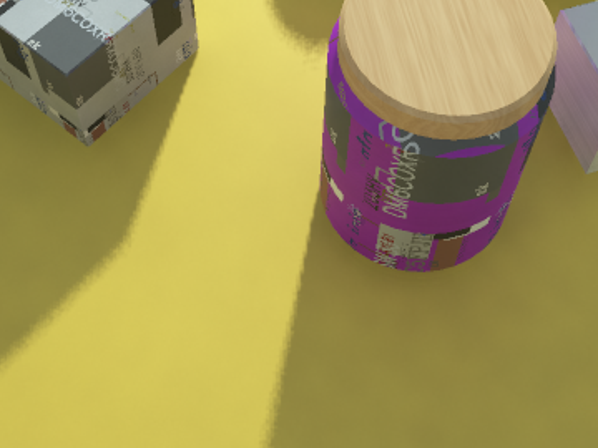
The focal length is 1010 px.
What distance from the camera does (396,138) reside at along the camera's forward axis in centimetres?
37.0

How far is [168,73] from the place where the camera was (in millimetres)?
511

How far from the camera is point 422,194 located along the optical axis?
39.5cm

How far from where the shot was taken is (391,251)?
0.445 meters

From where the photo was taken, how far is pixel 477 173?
15.07 inches

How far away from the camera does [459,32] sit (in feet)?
1.217

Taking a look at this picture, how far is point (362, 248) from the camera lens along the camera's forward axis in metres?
0.455
